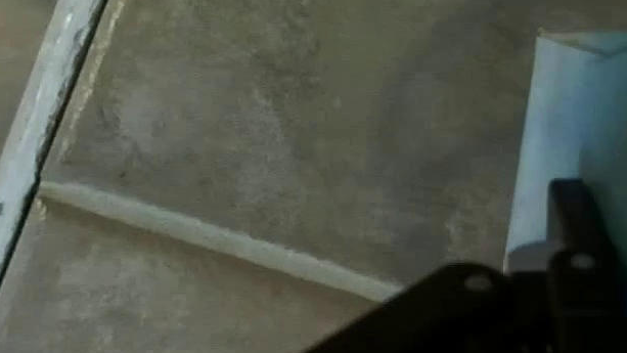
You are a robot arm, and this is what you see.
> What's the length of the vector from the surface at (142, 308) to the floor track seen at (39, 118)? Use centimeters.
About 7.6 centimeters
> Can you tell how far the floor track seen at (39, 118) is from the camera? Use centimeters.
About 27.5 centimeters
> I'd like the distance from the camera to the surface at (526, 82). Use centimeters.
About 28.5 centimeters
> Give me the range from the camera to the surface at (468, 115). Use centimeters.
About 28.6 centimeters
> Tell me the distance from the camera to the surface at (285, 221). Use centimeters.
About 28.9 centimeters
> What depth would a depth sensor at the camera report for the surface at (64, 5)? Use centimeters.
About 27.3 centimeters
